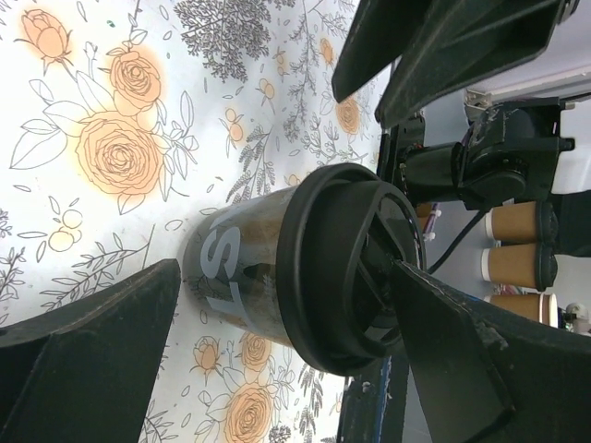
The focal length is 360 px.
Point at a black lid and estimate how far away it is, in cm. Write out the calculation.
Location: (349, 223)
Edges: (311, 364), (376, 177)
Size in pixels = sqrt((376 - 311)**2 + (364 - 177)**2) = 198 px
Real size ~ 7.6 cm
Distance = focal length * real size / size in pixels = 360 * 7.6 / 198 = 13.8 cm
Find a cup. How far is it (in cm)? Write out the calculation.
Location: (518, 265)
Edges: (519, 245), (519, 286)
Size in pixels = 286 - 245 = 41 px
Real size ~ 7.4 cm
Distance = focal length * real size / size in pixels = 360 * 7.4 / 41 = 65.0 cm
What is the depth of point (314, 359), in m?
0.131
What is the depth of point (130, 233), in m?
0.176
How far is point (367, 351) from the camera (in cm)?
13.2
